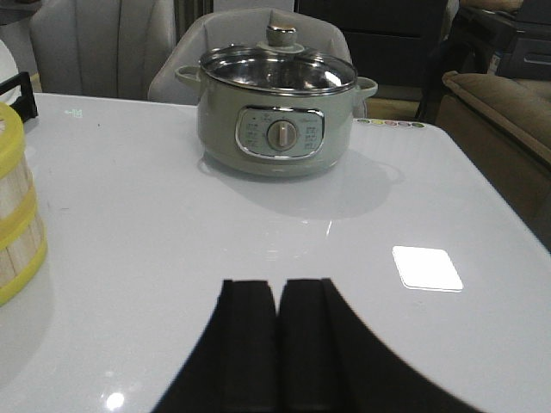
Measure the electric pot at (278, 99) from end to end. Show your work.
True size ≈ 25.4 cm
Edges: (200, 59), (344, 150)
Apparent size = √((344 - 200)² + (150 - 59)²) = 170 px
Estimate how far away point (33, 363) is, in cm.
34.7
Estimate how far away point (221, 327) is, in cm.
9.4
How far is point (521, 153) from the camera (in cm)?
119.9
